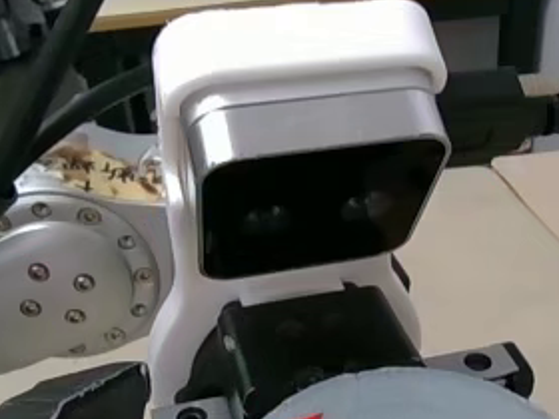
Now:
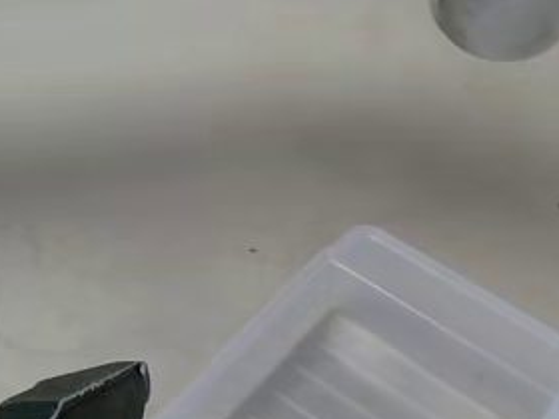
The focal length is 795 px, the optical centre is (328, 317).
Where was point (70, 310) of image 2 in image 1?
out of view
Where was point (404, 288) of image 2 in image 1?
out of view
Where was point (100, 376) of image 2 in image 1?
on the gripper
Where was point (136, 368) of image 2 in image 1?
on the gripper
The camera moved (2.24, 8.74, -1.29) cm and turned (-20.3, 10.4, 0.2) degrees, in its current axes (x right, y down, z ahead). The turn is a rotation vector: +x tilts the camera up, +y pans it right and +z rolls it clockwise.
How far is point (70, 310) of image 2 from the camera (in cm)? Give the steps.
Match in image 1: out of view, so can't triangulate
Estimated depth ≈ 29.3 cm
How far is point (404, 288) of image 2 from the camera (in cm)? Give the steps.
Match in image 1: out of view, so can't triangulate
Estimated depth ≈ 29.9 cm
